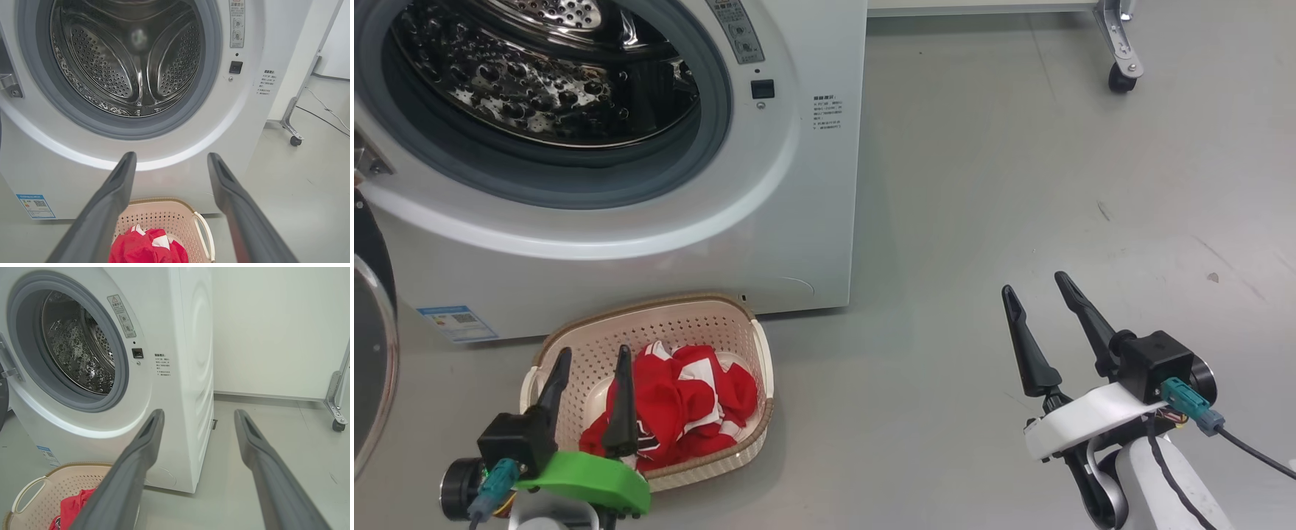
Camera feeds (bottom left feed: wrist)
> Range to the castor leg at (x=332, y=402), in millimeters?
857 mm
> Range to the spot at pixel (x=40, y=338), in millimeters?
555 mm
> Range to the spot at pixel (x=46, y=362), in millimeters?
575 mm
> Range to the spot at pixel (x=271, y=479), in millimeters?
64 mm
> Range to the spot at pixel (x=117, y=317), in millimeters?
380 mm
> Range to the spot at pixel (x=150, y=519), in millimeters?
531 mm
